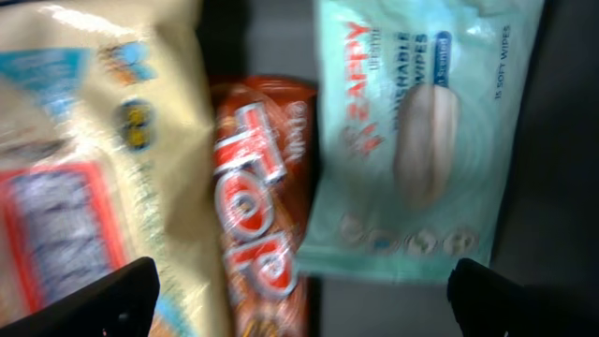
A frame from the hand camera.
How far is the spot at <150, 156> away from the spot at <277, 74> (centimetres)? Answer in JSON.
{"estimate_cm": 6.4}
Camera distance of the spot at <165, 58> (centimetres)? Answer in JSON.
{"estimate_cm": 11.0}
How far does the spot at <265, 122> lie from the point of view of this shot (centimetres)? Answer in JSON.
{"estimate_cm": 12.7}
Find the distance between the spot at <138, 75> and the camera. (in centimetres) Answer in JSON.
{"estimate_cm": 11.2}
